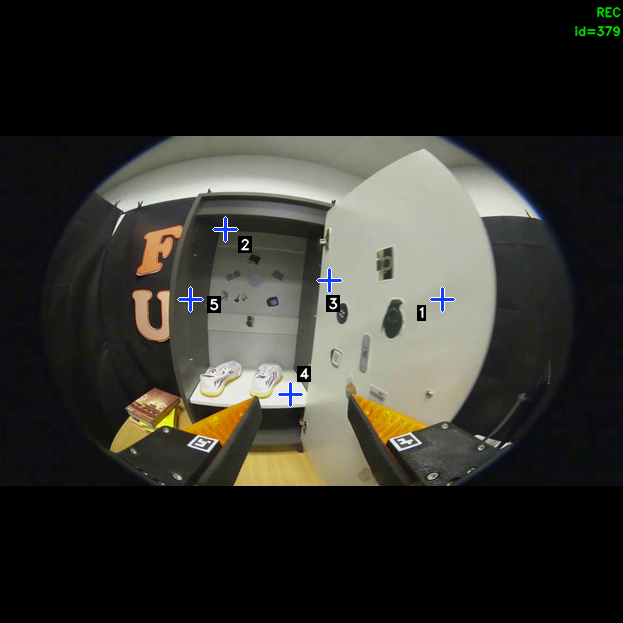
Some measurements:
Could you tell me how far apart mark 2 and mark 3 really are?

0.491 m

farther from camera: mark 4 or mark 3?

Mark 4

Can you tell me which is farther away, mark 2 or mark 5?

Mark 2

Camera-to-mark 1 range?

0.133 m

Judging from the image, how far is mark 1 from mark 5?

0.518 m

